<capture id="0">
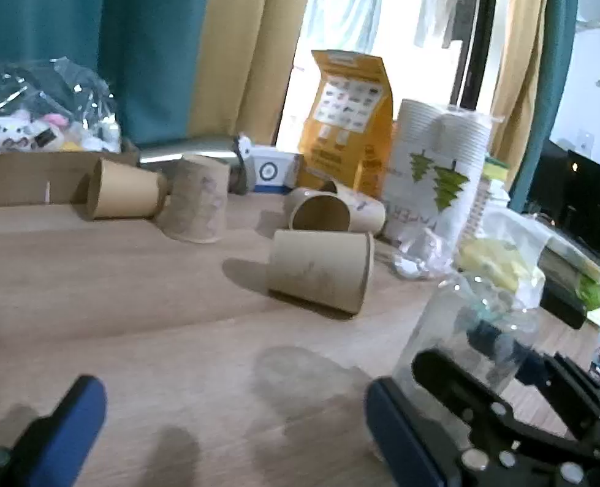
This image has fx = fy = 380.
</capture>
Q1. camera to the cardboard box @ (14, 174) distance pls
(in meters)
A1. 0.333

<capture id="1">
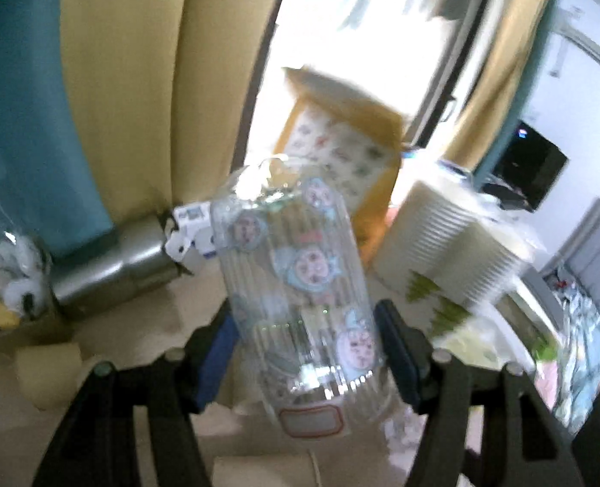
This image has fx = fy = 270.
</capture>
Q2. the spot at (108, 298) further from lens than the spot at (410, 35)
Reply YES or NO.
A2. NO.

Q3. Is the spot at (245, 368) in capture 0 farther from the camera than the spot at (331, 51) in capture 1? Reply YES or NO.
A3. NO.

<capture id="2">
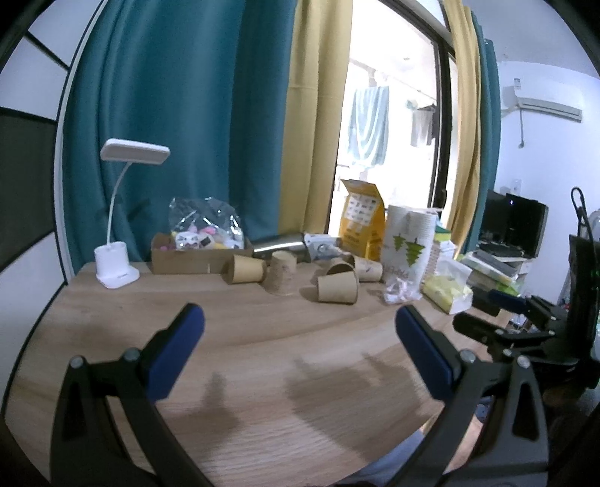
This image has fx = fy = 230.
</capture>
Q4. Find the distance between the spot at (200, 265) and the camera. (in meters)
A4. 0.528

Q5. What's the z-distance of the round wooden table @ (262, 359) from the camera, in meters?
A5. 0.308

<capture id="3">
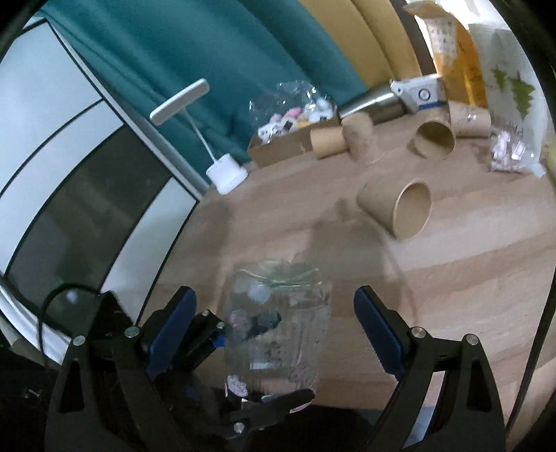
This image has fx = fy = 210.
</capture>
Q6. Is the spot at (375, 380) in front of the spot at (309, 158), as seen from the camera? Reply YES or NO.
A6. YES.

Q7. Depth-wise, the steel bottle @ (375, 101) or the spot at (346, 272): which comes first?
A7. spot at (346, 272)

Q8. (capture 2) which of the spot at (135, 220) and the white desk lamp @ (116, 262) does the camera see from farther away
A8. spot at (135, 220)

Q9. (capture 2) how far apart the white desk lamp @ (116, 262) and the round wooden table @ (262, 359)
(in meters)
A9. 0.407

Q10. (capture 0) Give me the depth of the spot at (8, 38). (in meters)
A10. 0.327

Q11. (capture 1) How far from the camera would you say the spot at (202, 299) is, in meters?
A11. 0.302

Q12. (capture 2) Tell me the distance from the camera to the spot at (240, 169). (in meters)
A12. 0.600

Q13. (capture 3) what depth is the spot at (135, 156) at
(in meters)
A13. 0.516

